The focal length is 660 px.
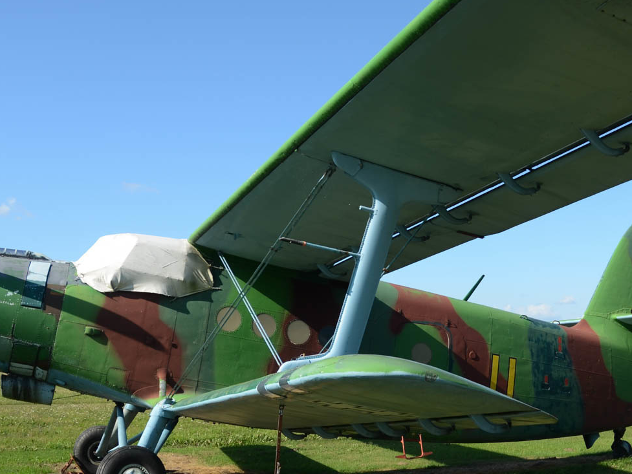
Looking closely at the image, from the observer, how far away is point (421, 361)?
26.8ft

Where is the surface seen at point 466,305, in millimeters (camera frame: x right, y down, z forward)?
(2083, 947, 8944)

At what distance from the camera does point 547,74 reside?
4.13 m

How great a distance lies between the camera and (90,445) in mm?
9562

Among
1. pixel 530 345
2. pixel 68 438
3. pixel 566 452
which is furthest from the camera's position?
pixel 68 438

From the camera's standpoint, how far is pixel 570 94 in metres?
4.37

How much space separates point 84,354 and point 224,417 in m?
1.75

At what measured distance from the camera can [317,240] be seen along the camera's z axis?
7755 mm

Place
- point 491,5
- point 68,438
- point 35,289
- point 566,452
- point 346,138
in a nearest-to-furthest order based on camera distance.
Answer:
1. point 491,5
2. point 346,138
3. point 35,289
4. point 566,452
5. point 68,438

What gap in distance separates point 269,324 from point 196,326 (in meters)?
0.84

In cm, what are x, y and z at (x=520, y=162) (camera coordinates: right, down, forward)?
(174, -63, 545)

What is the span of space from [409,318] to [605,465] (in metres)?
4.40

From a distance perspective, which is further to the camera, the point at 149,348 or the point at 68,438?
the point at 68,438

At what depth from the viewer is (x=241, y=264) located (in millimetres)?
8241

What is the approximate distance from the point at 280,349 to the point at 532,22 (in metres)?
5.26

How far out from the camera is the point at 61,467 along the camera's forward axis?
32.9ft

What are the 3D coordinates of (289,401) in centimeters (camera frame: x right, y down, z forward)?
(-20, 130, 527)

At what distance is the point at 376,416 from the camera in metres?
5.49

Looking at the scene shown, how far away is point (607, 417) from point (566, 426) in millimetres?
848

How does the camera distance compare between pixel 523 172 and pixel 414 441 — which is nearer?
pixel 523 172

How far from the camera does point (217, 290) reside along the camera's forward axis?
7.93m

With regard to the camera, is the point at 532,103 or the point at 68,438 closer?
the point at 532,103

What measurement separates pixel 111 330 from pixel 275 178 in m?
2.67
